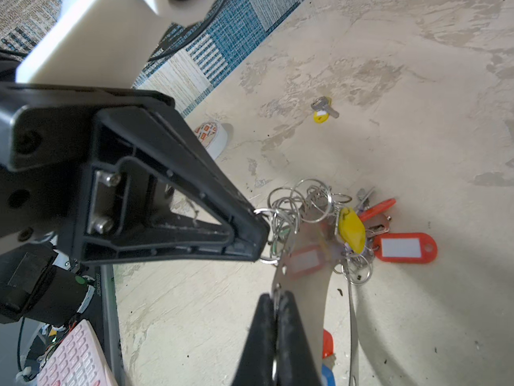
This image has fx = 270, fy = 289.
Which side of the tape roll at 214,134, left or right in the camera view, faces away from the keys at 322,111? left
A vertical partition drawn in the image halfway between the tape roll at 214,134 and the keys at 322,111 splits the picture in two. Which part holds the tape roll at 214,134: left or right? left
